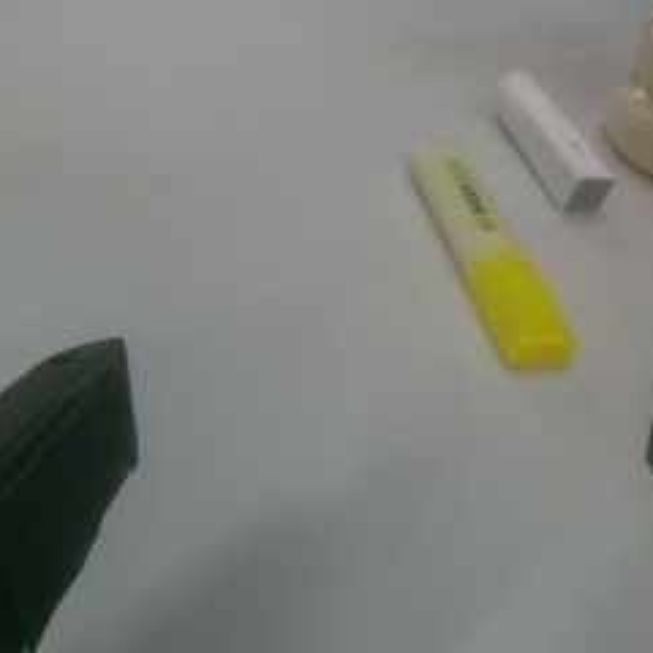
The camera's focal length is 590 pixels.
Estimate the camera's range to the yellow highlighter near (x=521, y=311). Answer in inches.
7.4 inches
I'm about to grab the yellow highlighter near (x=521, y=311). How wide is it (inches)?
0.9 inches
